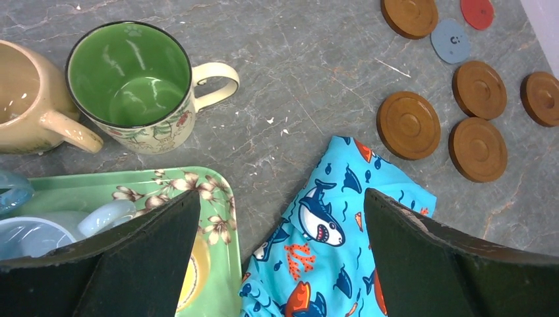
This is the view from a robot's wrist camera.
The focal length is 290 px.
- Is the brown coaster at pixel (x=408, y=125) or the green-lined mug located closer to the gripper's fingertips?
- The green-lined mug.
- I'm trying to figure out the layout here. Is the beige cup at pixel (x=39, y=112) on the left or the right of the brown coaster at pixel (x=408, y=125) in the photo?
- Left.
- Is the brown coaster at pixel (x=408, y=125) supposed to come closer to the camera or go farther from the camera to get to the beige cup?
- Closer.
